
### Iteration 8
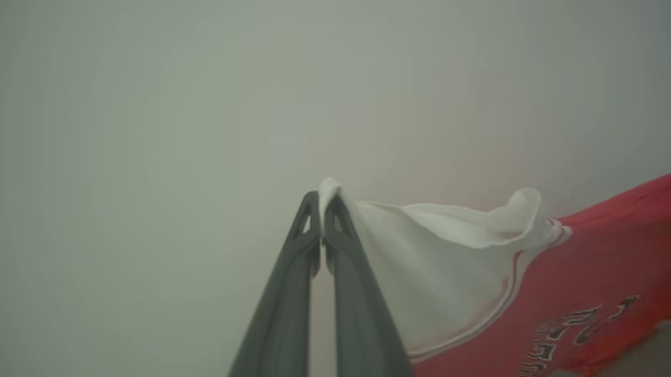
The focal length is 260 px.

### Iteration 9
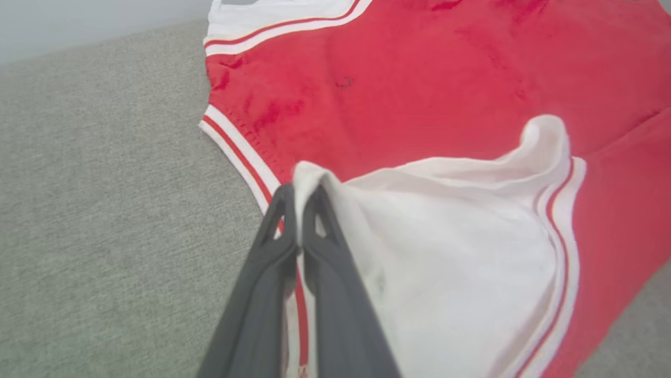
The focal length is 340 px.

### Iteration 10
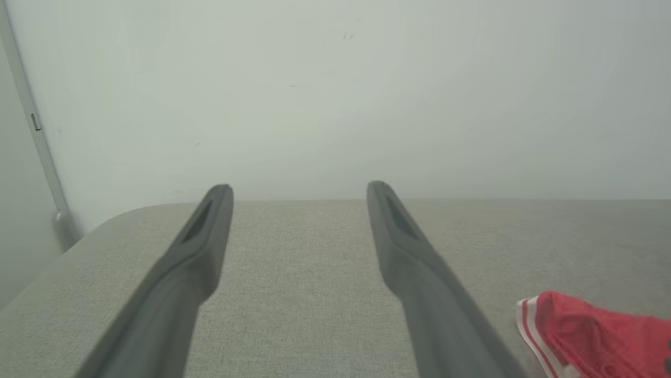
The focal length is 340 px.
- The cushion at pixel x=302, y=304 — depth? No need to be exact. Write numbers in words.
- Thirty-three centimetres.
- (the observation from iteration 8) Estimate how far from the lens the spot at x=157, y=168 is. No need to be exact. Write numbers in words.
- Twenty-seven centimetres.
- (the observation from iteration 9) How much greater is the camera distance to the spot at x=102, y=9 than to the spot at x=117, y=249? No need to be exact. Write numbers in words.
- Twenty-three centimetres.
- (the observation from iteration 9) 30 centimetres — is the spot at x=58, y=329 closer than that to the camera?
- Yep.
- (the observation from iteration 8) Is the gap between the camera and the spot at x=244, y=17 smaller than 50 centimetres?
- Yep.
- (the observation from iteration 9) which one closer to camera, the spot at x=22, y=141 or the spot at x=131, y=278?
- The spot at x=131, y=278.
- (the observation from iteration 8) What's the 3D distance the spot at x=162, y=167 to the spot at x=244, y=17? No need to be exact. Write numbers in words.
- Nineteen centimetres.
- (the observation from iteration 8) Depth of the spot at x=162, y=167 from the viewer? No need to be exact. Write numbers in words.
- Twenty-seven centimetres.
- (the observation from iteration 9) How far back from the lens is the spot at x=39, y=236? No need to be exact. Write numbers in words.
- Fifteen centimetres.
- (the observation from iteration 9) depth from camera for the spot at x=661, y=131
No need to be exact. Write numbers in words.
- Twenty-two centimetres.
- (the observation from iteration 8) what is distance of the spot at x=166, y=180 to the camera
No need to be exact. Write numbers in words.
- Twenty-seven centimetres.
